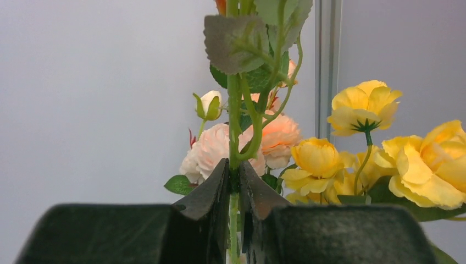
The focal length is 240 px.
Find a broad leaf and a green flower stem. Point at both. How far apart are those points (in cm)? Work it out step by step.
Broad leaf: pixel (228, 31), depth ≈ 8.4 cm
Green flower stem: pixel (367, 131), depth ≈ 19.4 cm
Offset in the image plane ≈ 11.6 cm
Depth offset = 19.4 - 8.4 = 11.0 cm
Distance = √(offset in the image plane² + depth offset²) = √(11.6² + 11.0²) = 16.0 cm
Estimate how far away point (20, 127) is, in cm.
35.9
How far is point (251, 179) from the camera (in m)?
0.10
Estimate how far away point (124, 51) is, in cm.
37.0
